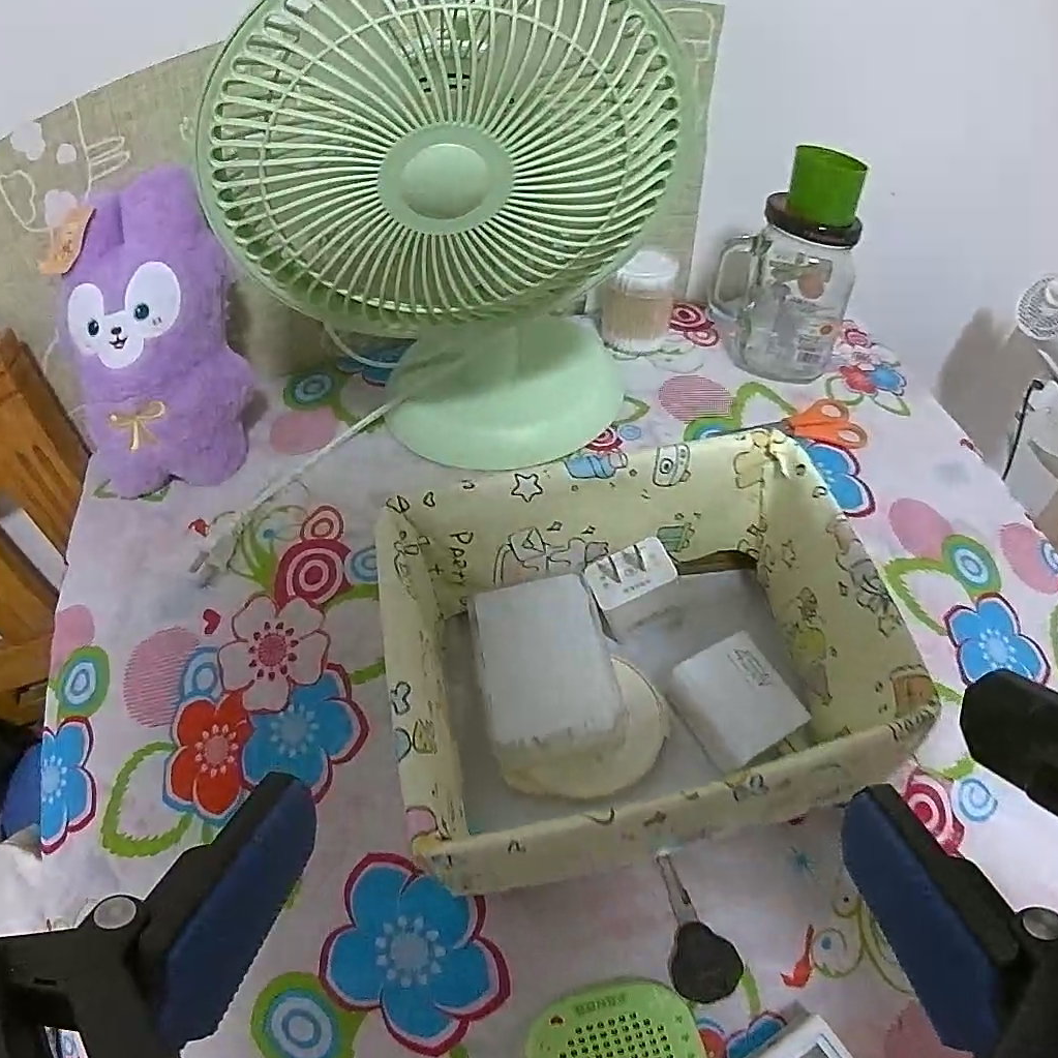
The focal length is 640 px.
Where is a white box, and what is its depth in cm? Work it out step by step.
Position in the image: (548, 677)
Opposite edges: (482, 687), (610, 653)
Size in pixels = √((610 − 482)² + (687 − 653)²) = 132 px
Actual size ≈ 5.7 cm
Depth = focal length × actual size ÷ size in pixels = 640 × 5.7 ÷ 132 = 27.6 cm
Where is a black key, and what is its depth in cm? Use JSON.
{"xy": [703, 957], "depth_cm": 24.5}
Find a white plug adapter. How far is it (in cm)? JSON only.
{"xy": [636, 579], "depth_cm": 29.6}
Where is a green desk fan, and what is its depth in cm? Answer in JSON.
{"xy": [455, 186], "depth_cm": 20.7}
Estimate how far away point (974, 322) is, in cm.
67.8
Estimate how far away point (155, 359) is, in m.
0.32
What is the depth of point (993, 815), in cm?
27.8
